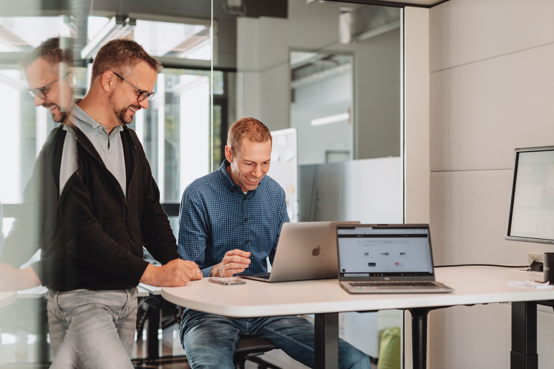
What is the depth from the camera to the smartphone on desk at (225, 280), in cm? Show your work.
Opposite edges: (209, 281), (245, 281)
Physical span across the view ≈ 12.9 cm
Span in pixels = 245 - 209 = 36 px
Focal length ≈ 520 px
Depth = focal length · physical span / span in pixels = 520 · 12.9 / 36 = 186.3 cm
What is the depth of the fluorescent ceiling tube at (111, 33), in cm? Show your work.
Opposite edges: (80, 55), (136, 19)
Physical span across the view ≈ 35.7 cm
Span in pixels = √((136 - 80)² + (55 - 19)²) = 67 px
Depth = focal length · physical span / span in pixels = 520 · 35.7 / 67 = 277.1 cm
